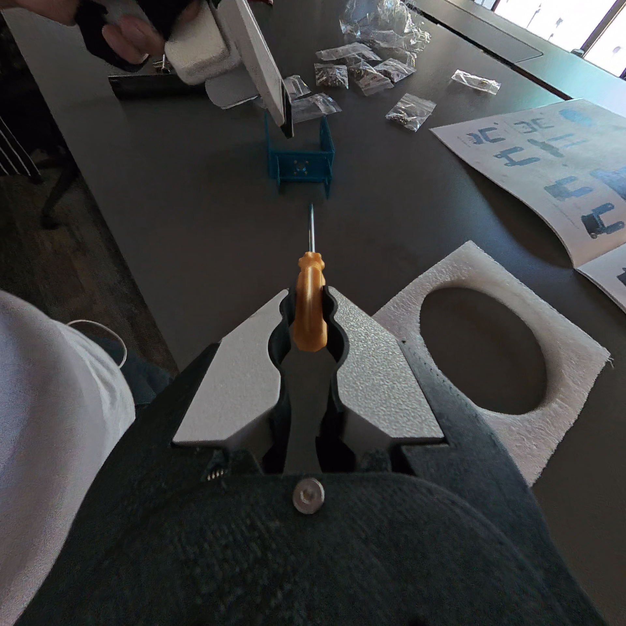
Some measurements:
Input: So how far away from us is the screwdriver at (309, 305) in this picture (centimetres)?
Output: 13.9 centimetres or so.
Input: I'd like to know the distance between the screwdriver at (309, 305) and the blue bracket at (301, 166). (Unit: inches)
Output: About 5.7 inches apart.
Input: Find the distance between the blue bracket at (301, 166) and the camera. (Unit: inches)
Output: Around 8.7 inches.
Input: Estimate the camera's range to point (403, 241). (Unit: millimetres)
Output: The depth is 216 millimetres.
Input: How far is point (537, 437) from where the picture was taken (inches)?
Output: Roughly 5.7 inches.
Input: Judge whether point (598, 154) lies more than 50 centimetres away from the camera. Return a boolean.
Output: false
